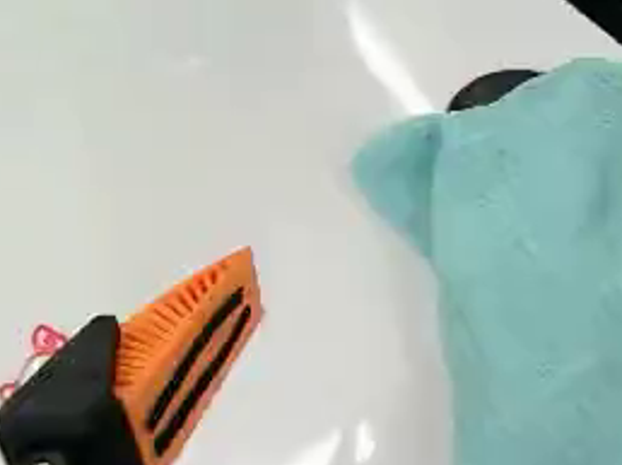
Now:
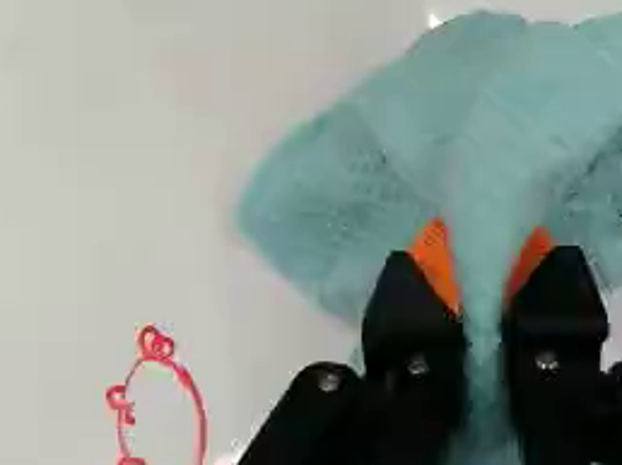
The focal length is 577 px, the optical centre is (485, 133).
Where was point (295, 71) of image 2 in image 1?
[200, 81]
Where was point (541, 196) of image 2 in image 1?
moved
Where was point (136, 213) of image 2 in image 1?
[36, 220]
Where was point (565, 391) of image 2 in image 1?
on the gripper
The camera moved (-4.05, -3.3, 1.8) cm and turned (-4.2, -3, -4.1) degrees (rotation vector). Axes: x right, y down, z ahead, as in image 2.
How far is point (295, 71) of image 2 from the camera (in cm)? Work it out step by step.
In image 1: (200, 81)
Lens distortion: small
Without the rotation = (200, 81) rotated by (4.2, 3, 4.1) degrees = (240, 21)
Parallax in x = 240 - 295 = -55 px
Pixels from centre = 240 - 485 = -245 px
Depth = (focal length * move right - pixels from centre * move ahead) / parallax = (577 * (-4.05) - (-245) * 1.8) / (-55) = (-2336.85 - (-441)) / (-55) = -1895.85 / (-55) = 34.5 cm
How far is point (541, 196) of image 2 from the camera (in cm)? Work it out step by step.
In image 1: it moved, so can't triangulate
Estimated depth ≈ 16.7 cm
